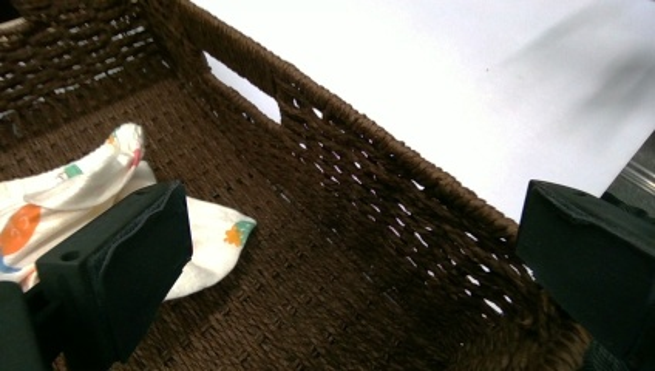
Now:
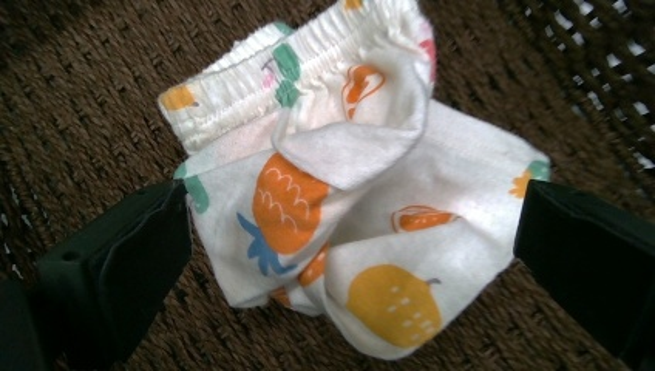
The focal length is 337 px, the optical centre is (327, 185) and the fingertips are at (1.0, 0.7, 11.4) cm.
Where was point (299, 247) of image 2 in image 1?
[20, 248]
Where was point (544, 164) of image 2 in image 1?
[249, 222]
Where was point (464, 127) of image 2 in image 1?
[201, 207]
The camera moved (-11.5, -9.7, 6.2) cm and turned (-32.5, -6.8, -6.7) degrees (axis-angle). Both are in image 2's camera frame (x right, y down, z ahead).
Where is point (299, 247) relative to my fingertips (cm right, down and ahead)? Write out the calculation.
Same point in image 1: (20, 248)
Lens distortion: small
Corrected for the turn = (20, 248) rotated by (32.5, 6.8, 6.7) degrees = (71, 18)
Shift in y = 18 − 247 = -229 px
Pixels from centre = 18 − 185 = -167 px
Depth = (focal length × move down − pixels from centre × move ahead) / shift = (337 × (-9.7) − (-167) × 6.2) / (-229) = (-3268.9 − (-1035.4)) / (-229) = -2233.5 / (-229) = 9.8 cm
Right of the camera = (x − centre x) × depth / focal length = (299 − 327) × 9.8 / 337 = -0.8 cm
Down from the camera = (y − centre y) × depth / focal length = (247 − 185) × 9.8 / 337 = 1.8 cm
Offset = (right, down, depth) − fingertips = (-0.8, 1.8, 9.8) − (1.0, 0.7, 11.4) = (-1.8, 1.1, -1.6) cm
Is that point where the fingertips would close? yes
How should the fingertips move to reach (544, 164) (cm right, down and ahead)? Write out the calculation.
Same point in image 1: (249, 222)
Lens distortion: small
Corrected for the turn = (249, 222) rotated by (32.5, 6.8, 6.7) degrees = (293, 12)
Shift in x = 293 − 544 = -251 px
Pixels from centre = 293 − 327 = -34 px
Depth = (focal length × move right − pixels from centre × move ahead) / shift = (337 × (-11.5) − (-34) × 6.2) / (-251) = (-3875.5 − (-210.8)) / (-251) = -3664.7 / (-251) = 14.6 cm
Right of the camera = (x − centre x) × depth / focal length = (544 − 327) × 14.6 / 337 = 9.4 cm
Down from the camera = (y − centre y) × depth / focal length = (164 − 185) × 14.6 / 337 = -0.9 cm
Offset = (right, down, depth) − fingertips = (9.4, -0.9, 14.6) − (1.0, 0.7, 11.4) = (8.4, -1.6, 3.2) cm
Is that point where the fingertips would close? no
